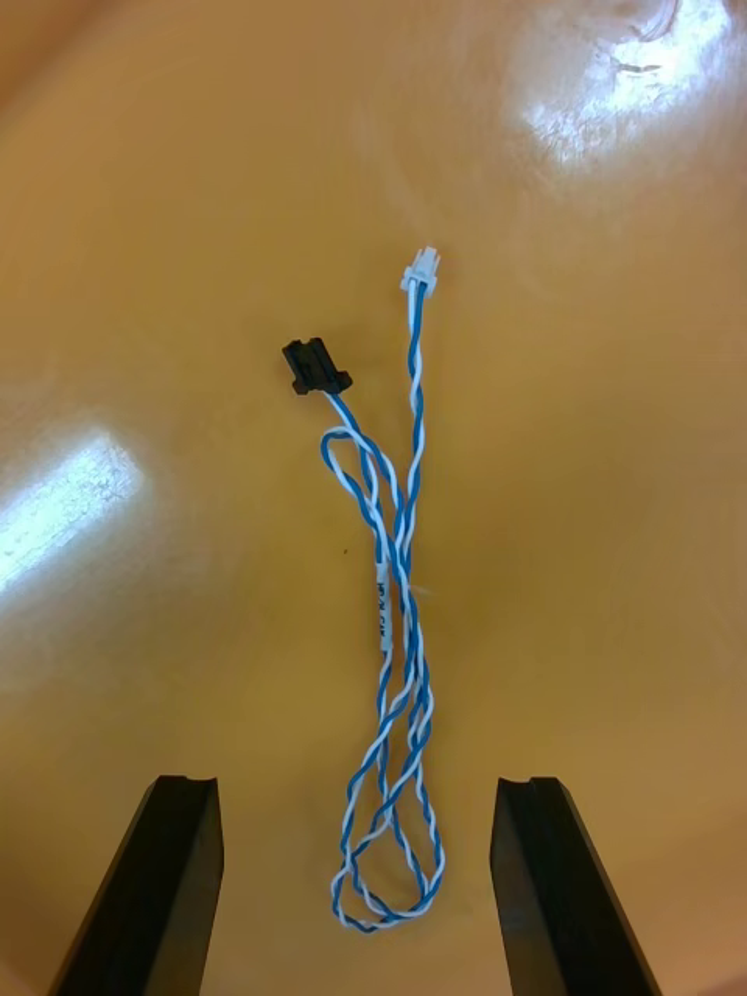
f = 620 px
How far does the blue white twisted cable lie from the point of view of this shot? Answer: Roughly 0.131 metres.
